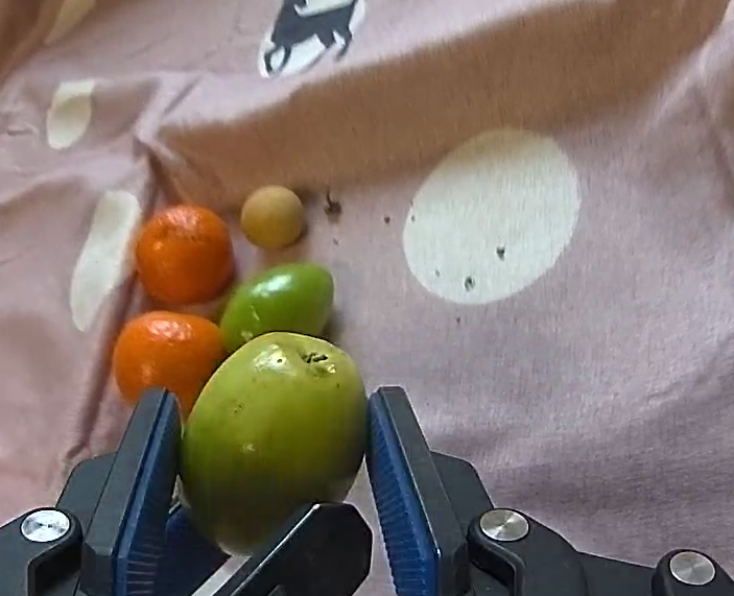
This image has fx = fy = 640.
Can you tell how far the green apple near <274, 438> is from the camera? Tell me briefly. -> Looks like 105 mm.
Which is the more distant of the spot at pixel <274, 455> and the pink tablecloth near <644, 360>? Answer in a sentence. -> The pink tablecloth near <644, 360> is the more distant one.
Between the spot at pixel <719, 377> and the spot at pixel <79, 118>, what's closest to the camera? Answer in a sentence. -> The spot at pixel <719, 377> is in front.
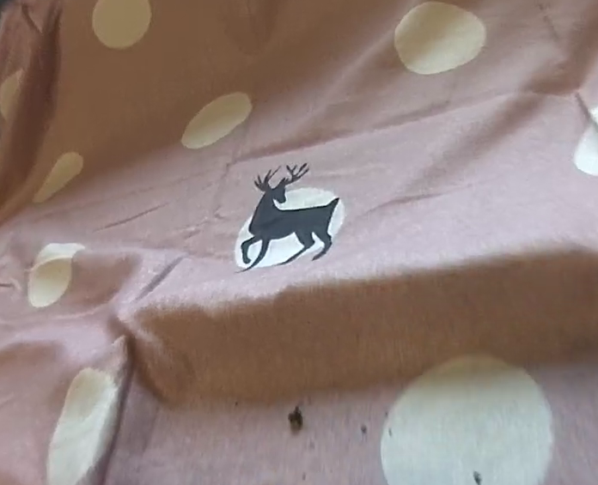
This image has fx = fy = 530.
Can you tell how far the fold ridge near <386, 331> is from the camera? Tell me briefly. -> Looks like 216 mm.
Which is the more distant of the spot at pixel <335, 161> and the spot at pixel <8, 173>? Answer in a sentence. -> The spot at pixel <8, 173> is the more distant one.
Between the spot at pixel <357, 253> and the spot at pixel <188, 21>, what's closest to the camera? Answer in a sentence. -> The spot at pixel <357, 253> is in front.
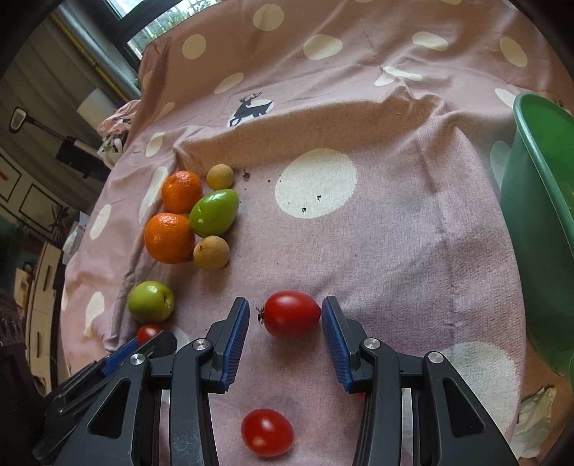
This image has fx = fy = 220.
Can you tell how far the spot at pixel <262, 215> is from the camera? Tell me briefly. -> Looks like 174 mm.
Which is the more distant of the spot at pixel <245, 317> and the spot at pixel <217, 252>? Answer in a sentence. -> The spot at pixel <217, 252> is the more distant one.
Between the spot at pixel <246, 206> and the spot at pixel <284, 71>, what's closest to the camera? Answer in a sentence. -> The spot at pixel <246, 206> is in front.
